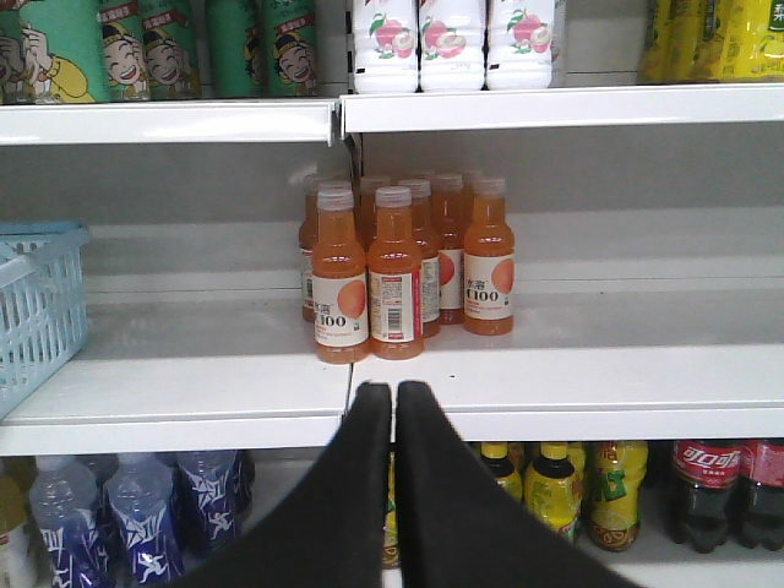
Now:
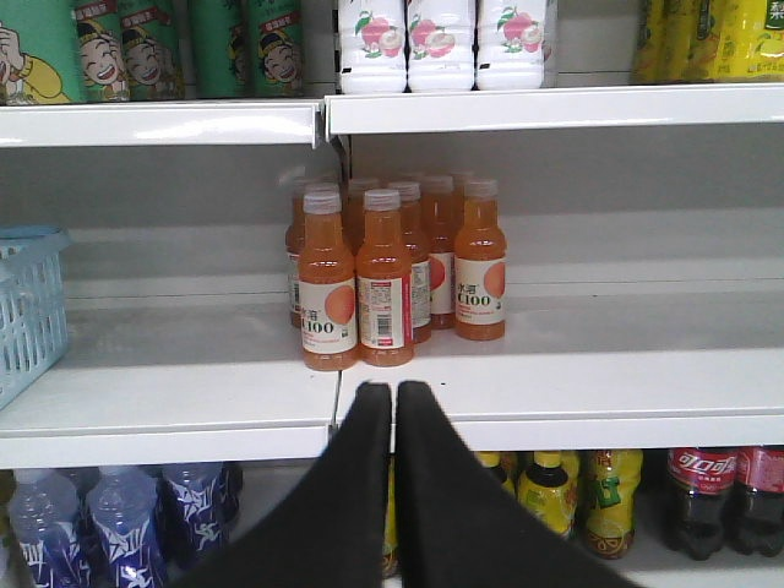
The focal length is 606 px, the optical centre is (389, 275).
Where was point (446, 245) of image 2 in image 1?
[455, 242]
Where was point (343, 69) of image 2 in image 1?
[357, 69]
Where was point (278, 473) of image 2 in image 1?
[287, 466]
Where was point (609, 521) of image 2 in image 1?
[614, 513]
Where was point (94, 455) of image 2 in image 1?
[112, 442]
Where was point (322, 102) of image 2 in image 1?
[338, 101]
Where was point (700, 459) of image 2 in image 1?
[704, 454]
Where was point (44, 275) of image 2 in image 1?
[66, 269]
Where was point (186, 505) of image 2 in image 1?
[201, 494]
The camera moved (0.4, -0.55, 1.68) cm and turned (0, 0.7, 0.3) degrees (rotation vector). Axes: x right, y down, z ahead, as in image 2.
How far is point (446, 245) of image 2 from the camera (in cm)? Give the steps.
Match in image 1: (455, 242)
Lens distortion: small
With the camera's turn undone = (455, 242) rotated by (0, -0.7, -0.3) degrees = (447, 242)
Disparity in y = 242 - 245 = -3 px, too small to triangulate
Depth ≈ 75.7 cm
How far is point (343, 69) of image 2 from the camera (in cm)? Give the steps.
Match in image 1: (357, 69)
Lens distortion: small
With the camera's turn undone = (357, 69) rotated by (0, -0.7, -0.3) degrees = (348, 69)
Disparity in x = 348 - 343 = 5 px, too small to triangulate
Depth ≈ 56.7 cm
